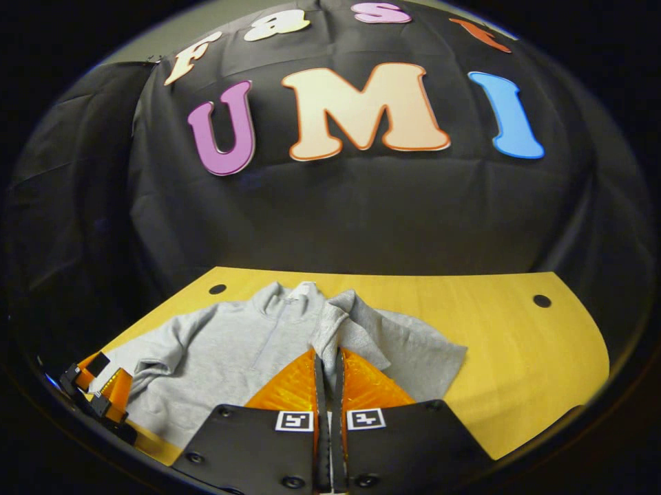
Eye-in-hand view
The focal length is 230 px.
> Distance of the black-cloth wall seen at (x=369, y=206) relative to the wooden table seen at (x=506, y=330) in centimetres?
43.7 cm
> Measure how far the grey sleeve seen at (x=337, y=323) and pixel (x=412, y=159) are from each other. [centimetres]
43.5 cm
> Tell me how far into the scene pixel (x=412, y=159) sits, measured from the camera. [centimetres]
42.8 cm
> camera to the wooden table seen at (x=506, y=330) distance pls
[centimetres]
30.1 cm
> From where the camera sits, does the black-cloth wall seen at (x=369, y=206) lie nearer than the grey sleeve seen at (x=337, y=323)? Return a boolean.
false
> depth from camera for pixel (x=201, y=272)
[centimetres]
76.3 cm
